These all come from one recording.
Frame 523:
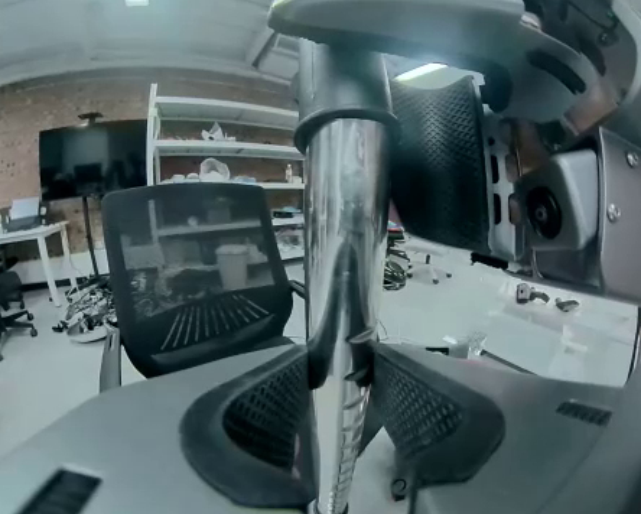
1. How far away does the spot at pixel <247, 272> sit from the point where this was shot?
Along the camera's viewing axis, the spot at pixel <247, 272> is 0.7 meters out.
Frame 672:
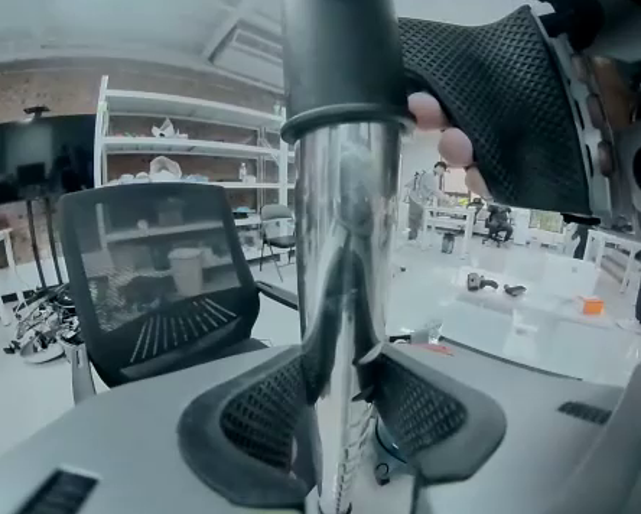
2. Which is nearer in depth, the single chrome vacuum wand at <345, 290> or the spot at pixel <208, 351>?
Weighing the single chrome vacuum wand at <345, 290> against the spot at pixel <208, 351> for camera distance, the nearer is the single chrome vacuum wand at <345, 290>.
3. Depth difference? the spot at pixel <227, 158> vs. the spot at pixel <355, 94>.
The spot at pixel <227, 158> is more remote from the camera than the spot at pixel <355, 94> by 2.7 meters.
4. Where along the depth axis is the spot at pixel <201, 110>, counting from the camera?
From the viewpoint of this photo, the spot at pixel <201, 110> is 2.0 meters away.
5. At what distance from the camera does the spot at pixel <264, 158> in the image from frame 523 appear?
The spot at pixel <264, 158> in the image from frame 523 appears at a camera distance of 2.9 meters.
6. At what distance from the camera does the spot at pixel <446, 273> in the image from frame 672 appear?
The distance between the lens and the spot at pixel <446, 273> in the image from frame 672 is 2.8 meters.
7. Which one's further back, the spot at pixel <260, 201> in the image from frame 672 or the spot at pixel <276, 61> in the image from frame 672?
Of the spot at pixel <260, 201> in the image from frame 672 and the spot at pixel <276, 61> in the image from frame 672, the one farther from the camera is the spot at pixel <260, 201> in the image from frame 672.
